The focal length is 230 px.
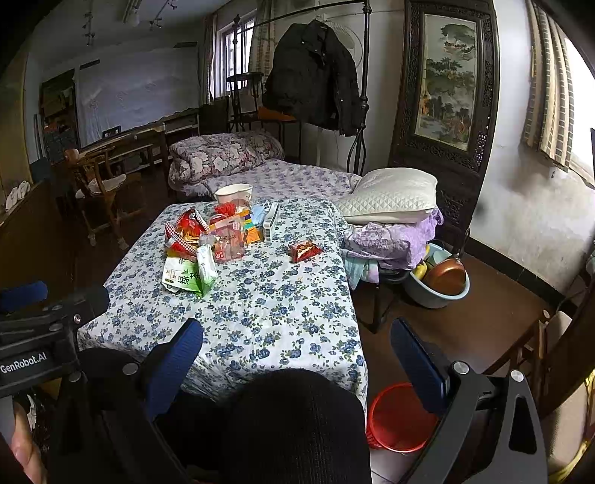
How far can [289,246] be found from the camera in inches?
17.61

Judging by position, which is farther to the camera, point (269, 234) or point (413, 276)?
point (413, 276)

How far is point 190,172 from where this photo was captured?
4.367ft

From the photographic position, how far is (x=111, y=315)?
298mm

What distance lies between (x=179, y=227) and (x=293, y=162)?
6.269 ft

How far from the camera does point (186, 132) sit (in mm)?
3157

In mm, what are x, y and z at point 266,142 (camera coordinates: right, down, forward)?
(-240, -782, 1694)

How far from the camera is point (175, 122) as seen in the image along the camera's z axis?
2915 mm

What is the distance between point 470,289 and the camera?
1052 mm

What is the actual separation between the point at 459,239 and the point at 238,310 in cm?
132.9

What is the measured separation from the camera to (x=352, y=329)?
0.31m

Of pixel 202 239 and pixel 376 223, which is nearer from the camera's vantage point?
pixel 202 239

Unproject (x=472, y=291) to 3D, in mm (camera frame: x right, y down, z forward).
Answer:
(1011, 268, 1038)

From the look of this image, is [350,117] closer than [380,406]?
No

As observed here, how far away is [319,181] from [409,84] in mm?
852

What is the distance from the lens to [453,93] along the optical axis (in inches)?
33.96

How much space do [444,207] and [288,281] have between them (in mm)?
1190

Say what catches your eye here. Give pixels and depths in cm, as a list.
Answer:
- copper pan [441, 282]: 87.3 cm
- red bin [400, 416]: 50.6 cm
- coat [315, 81]: 107.7 cm
